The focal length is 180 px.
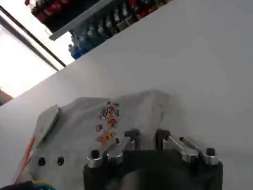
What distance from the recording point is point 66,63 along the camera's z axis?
2.252 metres

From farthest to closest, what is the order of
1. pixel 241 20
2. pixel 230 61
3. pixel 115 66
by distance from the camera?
pixel 115 66
pixel 241 20
pixel 230 61

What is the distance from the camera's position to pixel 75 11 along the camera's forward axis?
3.892ft

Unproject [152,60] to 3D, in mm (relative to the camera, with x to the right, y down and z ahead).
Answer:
(50, -66, 333)

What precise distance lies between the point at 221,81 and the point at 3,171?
46.9 centimetres

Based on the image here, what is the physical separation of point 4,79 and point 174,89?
9.170 feet

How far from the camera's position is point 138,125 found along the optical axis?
234 mm

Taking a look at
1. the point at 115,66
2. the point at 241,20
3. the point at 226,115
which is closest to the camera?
the point at 226,115

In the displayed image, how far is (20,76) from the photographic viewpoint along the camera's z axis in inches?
96.13

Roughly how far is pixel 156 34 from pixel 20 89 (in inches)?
107.37

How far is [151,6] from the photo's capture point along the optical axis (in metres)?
1.136

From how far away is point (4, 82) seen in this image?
99.36 inches

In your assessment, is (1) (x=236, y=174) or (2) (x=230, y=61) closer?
(1) (x=236, y=174)

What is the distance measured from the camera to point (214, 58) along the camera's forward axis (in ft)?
0.821

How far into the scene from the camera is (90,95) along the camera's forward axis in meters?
0.385

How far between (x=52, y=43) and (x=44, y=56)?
191 millimetres

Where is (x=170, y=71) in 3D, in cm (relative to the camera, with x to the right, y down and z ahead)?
(7.3, -3.9, 28.8)

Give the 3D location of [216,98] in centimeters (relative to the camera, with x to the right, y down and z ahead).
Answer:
(11.3, 0.4, 21.2)

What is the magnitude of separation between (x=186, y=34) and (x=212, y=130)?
0.201 m

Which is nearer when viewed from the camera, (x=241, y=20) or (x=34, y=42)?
(x=241, y=20)

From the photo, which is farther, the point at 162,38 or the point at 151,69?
the point at 162,38

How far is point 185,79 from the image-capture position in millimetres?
259

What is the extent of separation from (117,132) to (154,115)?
0.058 m
